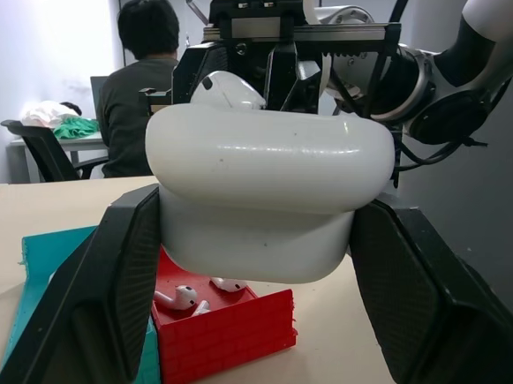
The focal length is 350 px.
The white case has a depth from the camera of 73 millimetres.
The span of the white case from edge to edge is 47 millimetres.
A string stretched from the white case to the small red tray would measure 135 millimetres.
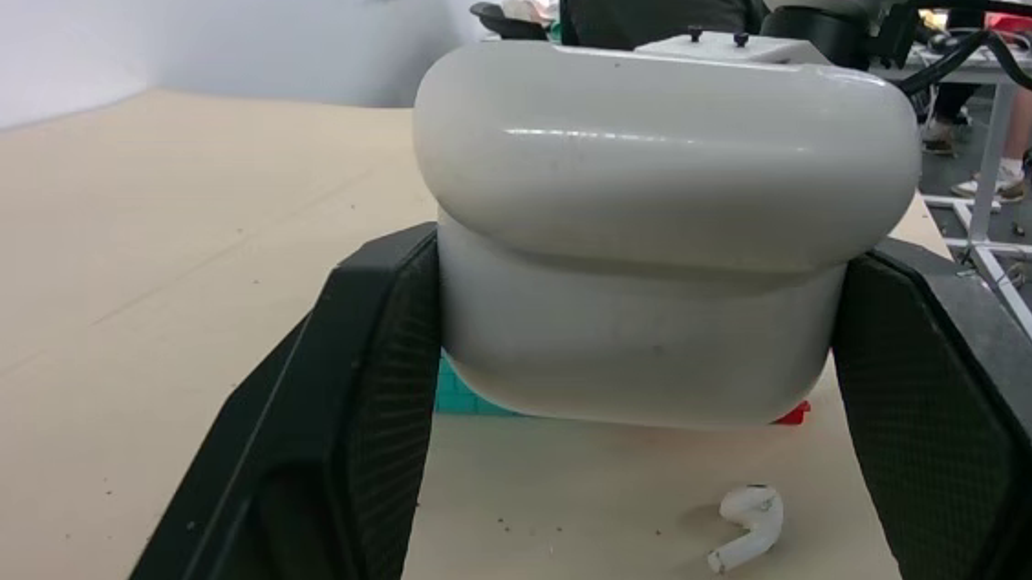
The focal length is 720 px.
The case has a depth from the camera of 75 millimetres.
The span of the case from edge to edge is 53 millimetres.
